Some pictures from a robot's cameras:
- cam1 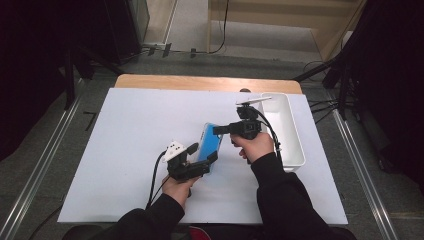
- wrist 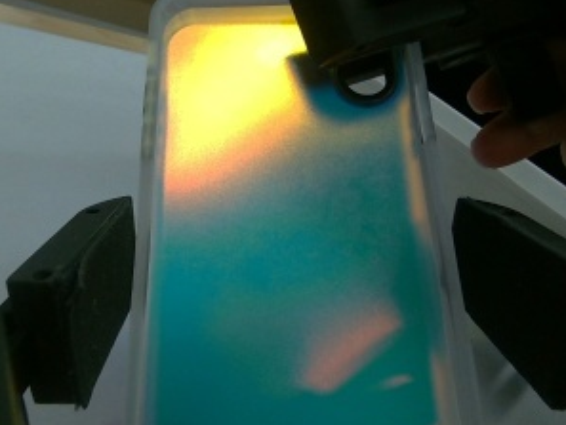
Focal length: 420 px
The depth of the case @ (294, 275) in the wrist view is 3.3 inches.
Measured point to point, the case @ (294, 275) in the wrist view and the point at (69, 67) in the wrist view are 11.5 inches apart.
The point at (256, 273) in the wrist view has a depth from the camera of 3.3 inches.
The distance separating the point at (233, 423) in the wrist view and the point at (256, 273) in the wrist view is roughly 1.1 inches.
